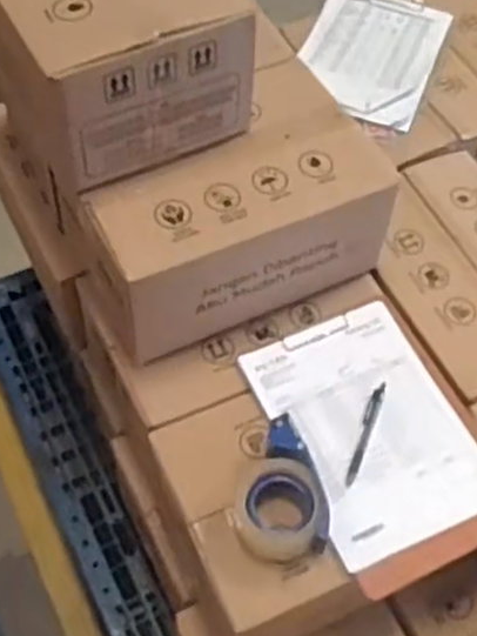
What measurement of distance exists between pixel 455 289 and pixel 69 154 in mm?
543

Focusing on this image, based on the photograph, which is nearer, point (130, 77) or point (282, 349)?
point (130, 77)

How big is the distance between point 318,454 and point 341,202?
297mm

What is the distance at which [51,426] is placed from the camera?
1.460 m

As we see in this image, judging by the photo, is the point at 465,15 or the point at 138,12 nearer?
the point at 138,12

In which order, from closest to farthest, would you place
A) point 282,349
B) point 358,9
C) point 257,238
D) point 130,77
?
point 130,77 → point 257,238 → point 282,349 → point 358,9

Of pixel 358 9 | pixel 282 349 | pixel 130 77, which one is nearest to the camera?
pixel 130 77

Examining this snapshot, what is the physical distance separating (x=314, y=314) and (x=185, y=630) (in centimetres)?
42.6

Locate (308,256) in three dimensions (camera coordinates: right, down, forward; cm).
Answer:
(8.7, -7.6, 108.3)

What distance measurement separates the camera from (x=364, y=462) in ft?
3.385

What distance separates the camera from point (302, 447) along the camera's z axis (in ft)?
3.262

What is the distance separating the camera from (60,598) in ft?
4.710

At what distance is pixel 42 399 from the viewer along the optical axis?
1.480 m

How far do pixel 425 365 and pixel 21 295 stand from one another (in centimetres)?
76.8

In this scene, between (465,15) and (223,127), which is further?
(465,15)

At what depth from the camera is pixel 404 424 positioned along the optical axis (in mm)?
1061

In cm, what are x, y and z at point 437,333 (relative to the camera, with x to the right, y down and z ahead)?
(25.9, 1.9, 114.0)

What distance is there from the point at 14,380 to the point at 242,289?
593 mm

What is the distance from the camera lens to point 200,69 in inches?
37.53

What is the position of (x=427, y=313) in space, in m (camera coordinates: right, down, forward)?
(0.249, -0.007, 1.156)

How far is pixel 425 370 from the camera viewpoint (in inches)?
43.53

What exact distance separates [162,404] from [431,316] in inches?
14.54

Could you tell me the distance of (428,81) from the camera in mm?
1363
